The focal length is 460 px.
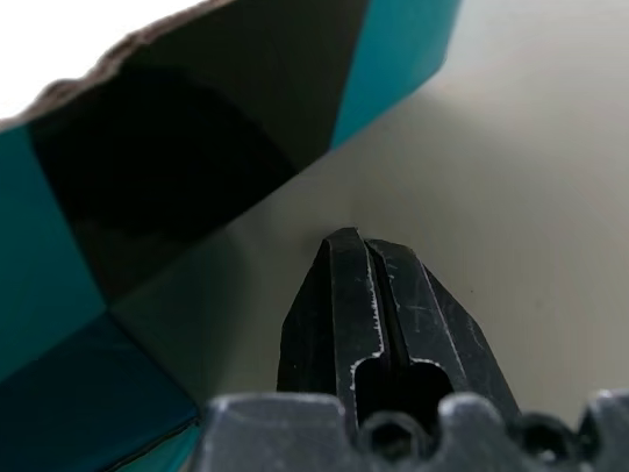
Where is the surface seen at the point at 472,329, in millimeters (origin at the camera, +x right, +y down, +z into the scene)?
(23, 14, 67)

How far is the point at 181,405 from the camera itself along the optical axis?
0.306ft

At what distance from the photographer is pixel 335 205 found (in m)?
0.095

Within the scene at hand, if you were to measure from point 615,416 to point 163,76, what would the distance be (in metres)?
0.076

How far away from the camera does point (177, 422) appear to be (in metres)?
0.092

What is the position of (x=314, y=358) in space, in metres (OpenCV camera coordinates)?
(0.000, 0.016, 0.061)

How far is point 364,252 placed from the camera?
3.03 inches

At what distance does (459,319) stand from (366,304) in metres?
0.015

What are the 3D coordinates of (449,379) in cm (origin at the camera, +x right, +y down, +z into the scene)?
(1.7, 1.8, 5.8)

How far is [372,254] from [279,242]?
0.078 ft

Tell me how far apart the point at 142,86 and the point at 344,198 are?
0.045 metres

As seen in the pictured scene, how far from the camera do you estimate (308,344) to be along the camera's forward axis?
6.4 cm

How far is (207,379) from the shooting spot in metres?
0.099

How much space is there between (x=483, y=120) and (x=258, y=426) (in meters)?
0.083

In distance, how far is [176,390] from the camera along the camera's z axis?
95 millimetres

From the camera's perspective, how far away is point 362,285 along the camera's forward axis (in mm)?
69

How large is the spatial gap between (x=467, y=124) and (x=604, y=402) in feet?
0.224

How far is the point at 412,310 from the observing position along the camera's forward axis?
0.067 m
